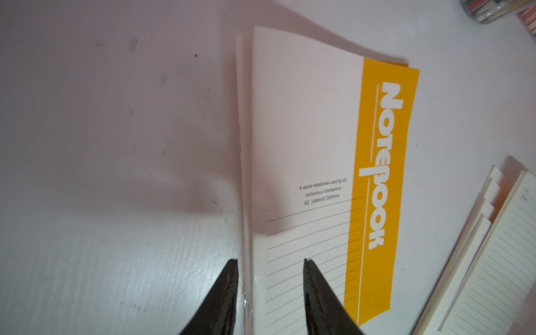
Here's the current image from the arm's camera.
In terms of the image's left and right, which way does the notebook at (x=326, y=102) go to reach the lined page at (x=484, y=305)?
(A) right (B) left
A
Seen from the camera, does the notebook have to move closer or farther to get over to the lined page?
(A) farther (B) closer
A
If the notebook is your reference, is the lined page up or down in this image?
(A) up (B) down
B
